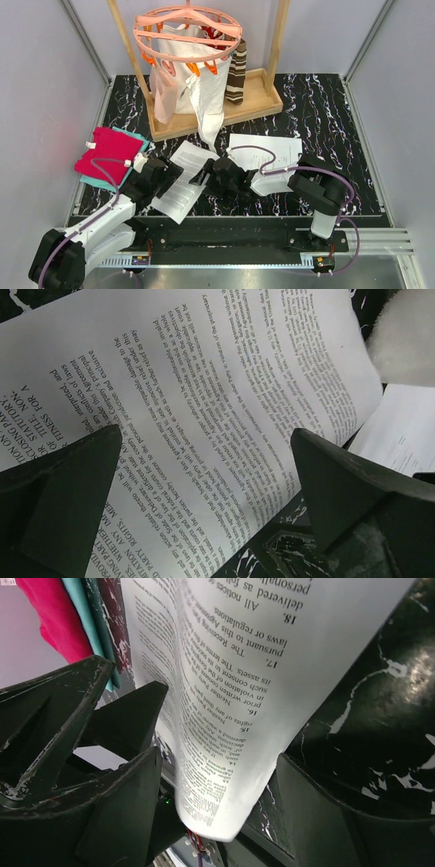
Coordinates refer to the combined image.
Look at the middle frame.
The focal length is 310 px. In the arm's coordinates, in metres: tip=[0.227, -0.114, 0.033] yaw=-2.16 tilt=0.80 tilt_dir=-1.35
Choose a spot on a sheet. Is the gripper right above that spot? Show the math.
Sheet: at (214, 346)
Going straight down, the gripper lands at: (175, 418)
Offset right in the picture ≈ 0.025 m
Offset up in the picture ≈ 0.037 m
Picture right, in the arm's axes = (cos(yaw), sin(yaw)) = (cos(-2.16), sin(-2.16)) = (-0.556, -0.831)
Picture up, in the arm's axes = (-sin(yaw), cos(yaw)) = (0.831, -0.556)
Move = offset right * picture right + offset up * picture up = 0.025 * (-0.556, -0.831) + 0.037 * (0.831, -0.556) = (0.017, -0.041) m
New position = tip + move = (0.227, -0.114) + (0.017, -0.041) = (0.244, -0.155) m
Length of the move = sqrt(0.017^2 + (-0.041)^2) = 0.044 m
Lined up (within 0.02 m)? 0.044 >= 0.02, so no
